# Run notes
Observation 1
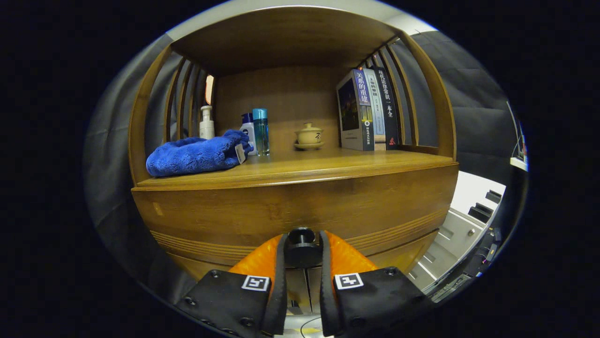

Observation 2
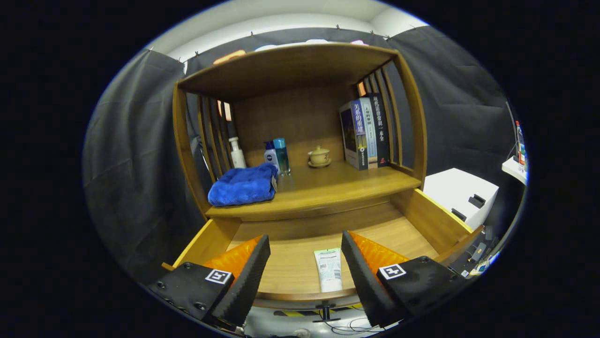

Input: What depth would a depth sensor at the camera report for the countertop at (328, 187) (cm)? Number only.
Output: 38.9
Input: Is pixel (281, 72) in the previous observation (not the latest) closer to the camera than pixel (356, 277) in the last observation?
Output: no
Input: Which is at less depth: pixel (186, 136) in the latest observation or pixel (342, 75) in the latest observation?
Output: pixel (186, 136) in the latest observation
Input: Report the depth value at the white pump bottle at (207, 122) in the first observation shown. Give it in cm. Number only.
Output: 35.8
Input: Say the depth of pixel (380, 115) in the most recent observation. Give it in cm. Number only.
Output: 40.6
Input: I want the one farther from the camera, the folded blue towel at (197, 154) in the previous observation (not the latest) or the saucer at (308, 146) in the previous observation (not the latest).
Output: saucer
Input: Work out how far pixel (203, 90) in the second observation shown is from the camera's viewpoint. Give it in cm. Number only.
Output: 32.7
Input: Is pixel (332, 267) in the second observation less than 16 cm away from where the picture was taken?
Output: no
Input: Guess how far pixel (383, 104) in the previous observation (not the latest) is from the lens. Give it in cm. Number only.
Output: 31.1
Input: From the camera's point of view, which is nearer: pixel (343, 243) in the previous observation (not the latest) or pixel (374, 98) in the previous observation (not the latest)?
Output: pixel (343, 243) in the previous observation (not the latest)
